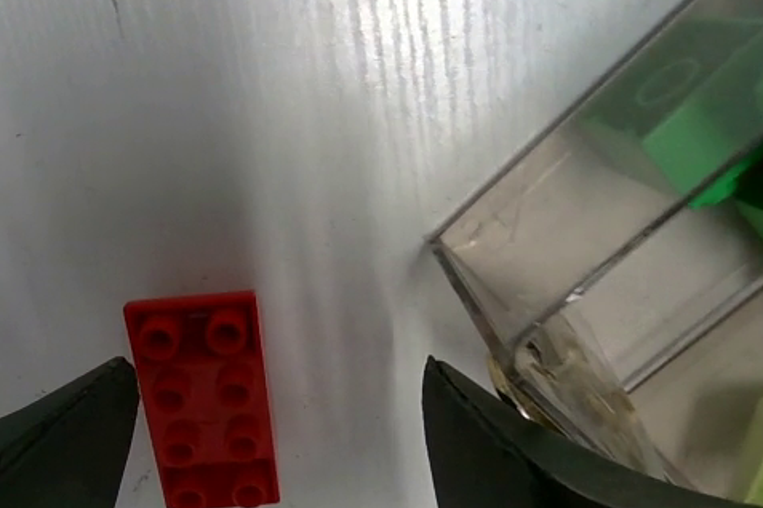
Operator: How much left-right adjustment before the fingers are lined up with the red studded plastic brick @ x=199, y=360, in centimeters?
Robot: Left by 1.9 centimeters.
